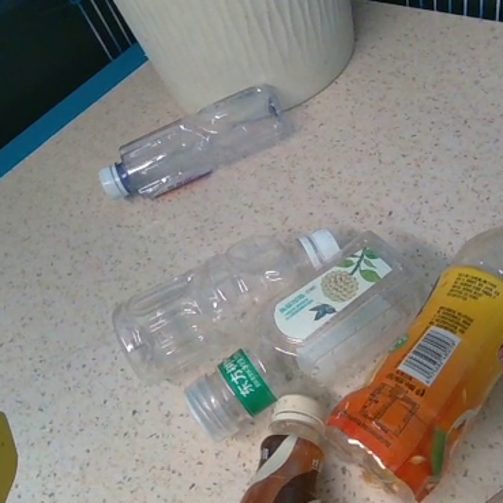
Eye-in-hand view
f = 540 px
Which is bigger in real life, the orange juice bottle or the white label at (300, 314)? The orange juice bottle
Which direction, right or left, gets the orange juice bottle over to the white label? Left
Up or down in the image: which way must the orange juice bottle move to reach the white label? Up
